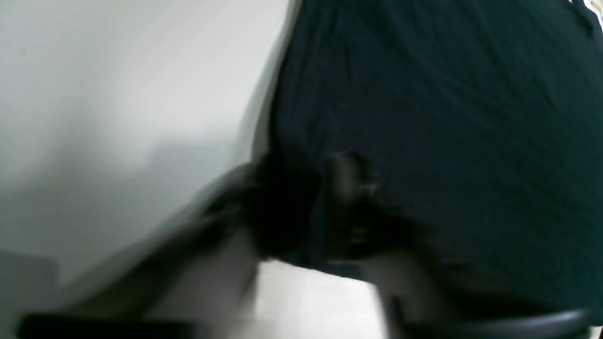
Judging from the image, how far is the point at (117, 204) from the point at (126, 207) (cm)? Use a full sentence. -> The direct distance between the point at (117, 204) and the point at (126, 207) works out to 0.3 centimetres.
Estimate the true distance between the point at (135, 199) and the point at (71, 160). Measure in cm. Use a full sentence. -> The distance from the point at (135, 199) to the point at (71, 160) is 2.5 centimetres.
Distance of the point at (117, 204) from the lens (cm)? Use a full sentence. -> The distance between the lens and the point at (117, 204) is 9.4 centimetres.
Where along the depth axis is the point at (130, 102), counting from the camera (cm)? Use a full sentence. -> The point at (130, 102) appears at a camera distance of 9.9 centimetres.
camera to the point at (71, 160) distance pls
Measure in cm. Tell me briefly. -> The camera depth at the point at (71, 160) is 9.1 centimetres.
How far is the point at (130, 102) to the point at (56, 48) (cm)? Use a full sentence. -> Between the point at (130, 102) and the point at (56, 48), the distance is 3.2 centimetres.
